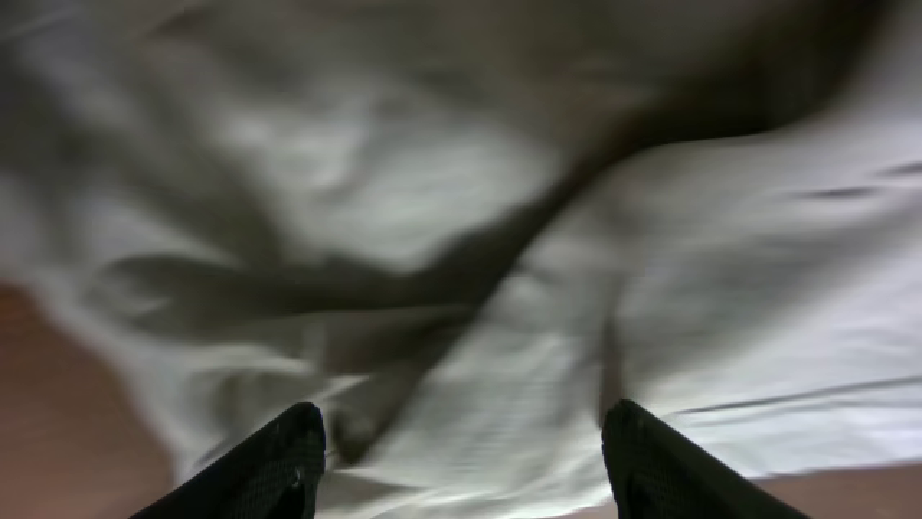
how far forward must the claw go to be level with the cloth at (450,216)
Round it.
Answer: For the fingertips to be even with the cloth at (450,216), the arm must advance 3 centimeters.
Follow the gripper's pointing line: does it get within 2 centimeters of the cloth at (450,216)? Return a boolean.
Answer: False
